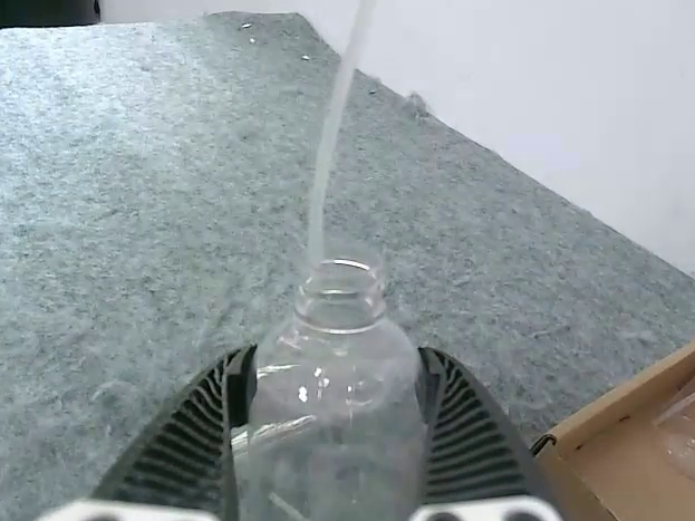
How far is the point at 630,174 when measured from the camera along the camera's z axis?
1.301ft

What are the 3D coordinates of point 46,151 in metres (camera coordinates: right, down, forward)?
(-0.196, -0.071, 0.331)

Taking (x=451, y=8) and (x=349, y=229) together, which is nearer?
(x=349, y=229)

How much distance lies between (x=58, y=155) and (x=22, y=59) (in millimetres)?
137

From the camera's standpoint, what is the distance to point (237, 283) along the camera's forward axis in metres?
0.279

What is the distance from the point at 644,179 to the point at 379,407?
36.2 cm

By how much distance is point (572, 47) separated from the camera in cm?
39.4

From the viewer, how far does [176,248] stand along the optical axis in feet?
0.950

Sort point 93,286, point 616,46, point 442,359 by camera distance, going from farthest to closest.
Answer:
point 616,46
point 93,286
point 442,359

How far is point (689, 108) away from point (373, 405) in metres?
0.356

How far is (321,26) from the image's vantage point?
560 millimetres

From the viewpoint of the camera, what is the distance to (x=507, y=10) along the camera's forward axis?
420 mm

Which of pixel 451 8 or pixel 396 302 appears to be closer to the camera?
pixel 396 302

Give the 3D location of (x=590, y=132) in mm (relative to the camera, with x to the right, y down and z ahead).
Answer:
(199, -105, 409)

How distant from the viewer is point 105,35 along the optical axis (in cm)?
45.5

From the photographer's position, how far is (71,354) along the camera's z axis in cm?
23.5

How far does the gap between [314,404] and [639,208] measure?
37.4 cm

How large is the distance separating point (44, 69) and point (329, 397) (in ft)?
1.323

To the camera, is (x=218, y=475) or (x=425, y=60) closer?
(x=218, y=475)

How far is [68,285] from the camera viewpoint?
260 millimetres

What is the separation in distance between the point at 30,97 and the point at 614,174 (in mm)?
451

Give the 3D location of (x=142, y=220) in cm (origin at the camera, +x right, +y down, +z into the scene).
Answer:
(-12.1, -2.4, 30.0)

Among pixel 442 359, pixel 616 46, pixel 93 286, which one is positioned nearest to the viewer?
pixel 442 359
